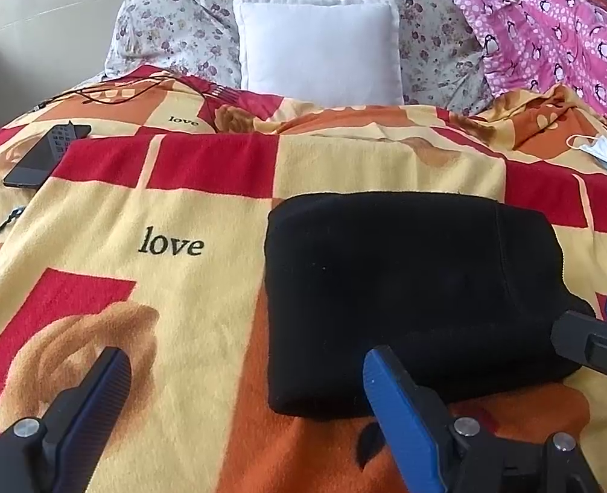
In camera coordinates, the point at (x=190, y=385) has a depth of 19.1 cm.
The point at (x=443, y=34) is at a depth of 85.9 cm.
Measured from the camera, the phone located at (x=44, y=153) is 42.8 cm away.
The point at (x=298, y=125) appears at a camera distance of 65.9 cm.
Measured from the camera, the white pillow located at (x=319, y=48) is 74.8 cm away.
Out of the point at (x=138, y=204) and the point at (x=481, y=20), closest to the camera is the point at (x=138, y=204).
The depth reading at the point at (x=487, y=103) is 87.3 cm.
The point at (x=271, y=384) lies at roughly 15.7 cm from the camera.
